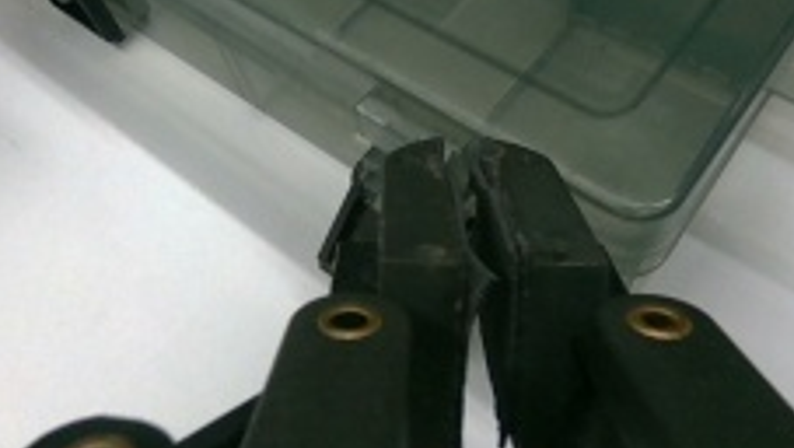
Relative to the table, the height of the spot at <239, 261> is 0 millimetres.
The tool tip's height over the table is 46 millimetres.
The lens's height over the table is 144 millimetres.
